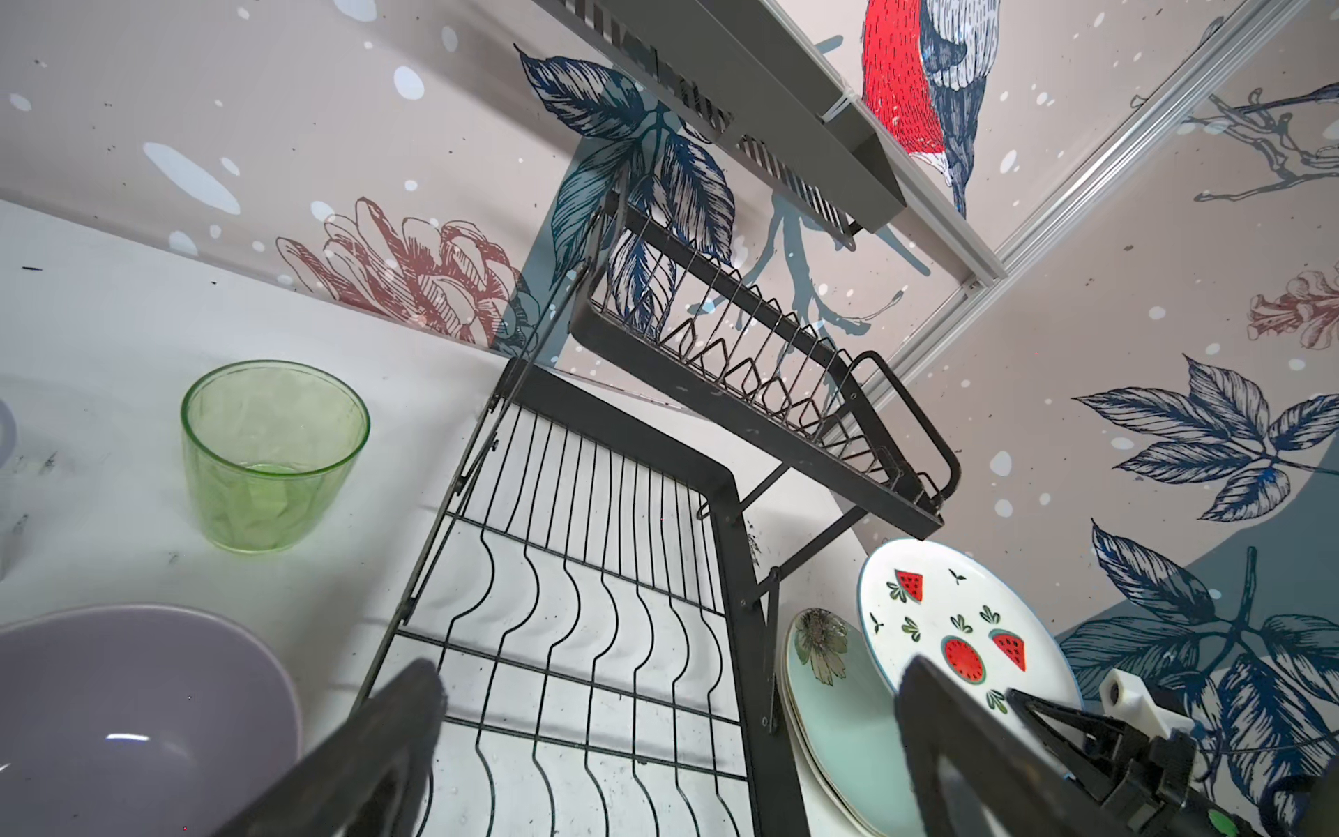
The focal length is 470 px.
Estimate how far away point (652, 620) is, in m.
0.420
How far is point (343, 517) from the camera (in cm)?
33.8
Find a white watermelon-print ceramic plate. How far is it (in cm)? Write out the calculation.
Pixel: (936, 608)
Opposite edges: (857, 593), (1076, 682)
Span in pixels = √((1076 − 857)² + (682 − 593)²) = 236 px
Real span ≈ 21.1 cm
Distance from the camera = focal length × real span / span in pixels = 470 × 21.1 / 236 = 42.0 cm
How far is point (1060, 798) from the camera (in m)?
0.060
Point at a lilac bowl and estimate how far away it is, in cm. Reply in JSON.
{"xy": [150, 722], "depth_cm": 18.9}
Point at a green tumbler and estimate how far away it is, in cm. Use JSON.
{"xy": [276, 423], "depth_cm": 30.4}
